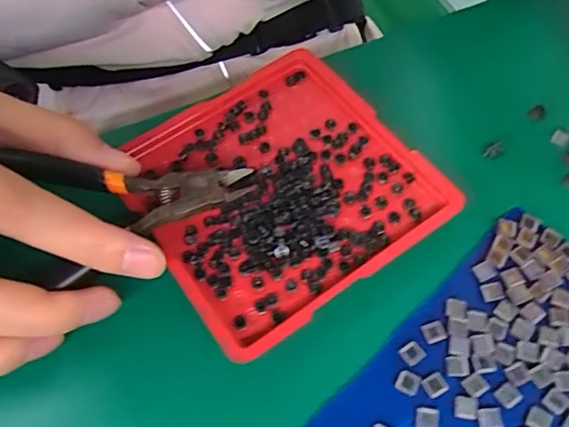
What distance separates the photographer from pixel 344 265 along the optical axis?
19.7cm

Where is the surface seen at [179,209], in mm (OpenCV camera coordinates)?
(-35, -1, 186)

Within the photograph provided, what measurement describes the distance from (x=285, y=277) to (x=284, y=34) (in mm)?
248

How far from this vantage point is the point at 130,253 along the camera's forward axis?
0.565ft

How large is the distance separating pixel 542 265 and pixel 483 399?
5.3 cm

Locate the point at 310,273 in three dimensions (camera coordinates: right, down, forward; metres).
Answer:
(0.009, 0.021, 0.198)

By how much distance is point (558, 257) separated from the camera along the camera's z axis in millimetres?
195

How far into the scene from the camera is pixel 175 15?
32.5 cm

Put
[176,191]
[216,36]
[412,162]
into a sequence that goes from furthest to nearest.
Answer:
[216,36] > [412,162] > [176,191]

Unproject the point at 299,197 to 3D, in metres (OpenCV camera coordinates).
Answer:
(0.006, -0.006, 0.209)

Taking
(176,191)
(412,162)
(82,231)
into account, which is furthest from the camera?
(412,162)

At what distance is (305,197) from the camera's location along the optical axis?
0.687ft

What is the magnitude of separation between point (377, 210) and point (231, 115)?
73 mm

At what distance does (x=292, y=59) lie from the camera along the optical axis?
24.1 cm

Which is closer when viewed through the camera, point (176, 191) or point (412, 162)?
point (176, 191)

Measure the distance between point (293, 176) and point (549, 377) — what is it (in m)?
0.110

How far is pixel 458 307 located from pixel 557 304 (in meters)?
0.033

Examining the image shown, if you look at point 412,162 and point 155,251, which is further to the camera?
point 412,162

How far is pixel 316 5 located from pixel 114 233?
300 millimetres

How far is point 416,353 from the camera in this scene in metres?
0.178

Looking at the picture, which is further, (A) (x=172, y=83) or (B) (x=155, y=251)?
(A) (x=172, y=83)

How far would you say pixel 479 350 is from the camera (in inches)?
7.07

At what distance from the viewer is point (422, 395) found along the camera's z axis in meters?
0.173
